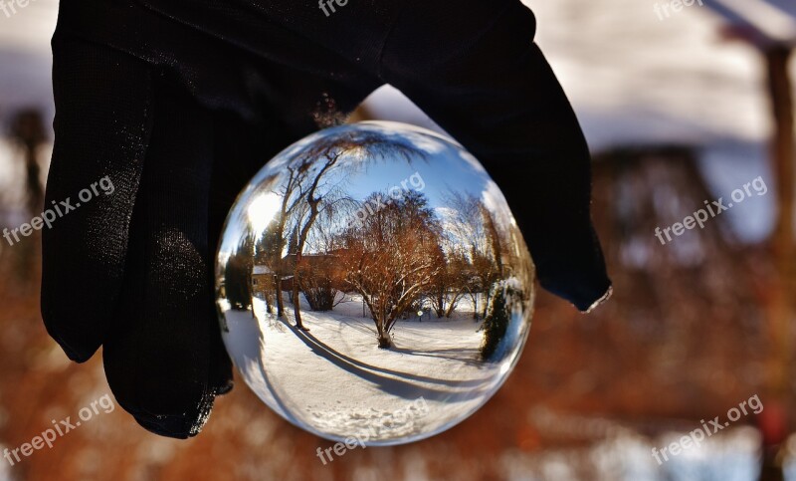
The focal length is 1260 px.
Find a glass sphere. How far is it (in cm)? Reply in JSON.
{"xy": [374, 283], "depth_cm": 28.5}
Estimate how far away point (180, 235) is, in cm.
33.3
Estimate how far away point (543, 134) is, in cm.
35.3
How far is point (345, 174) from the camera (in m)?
0.292
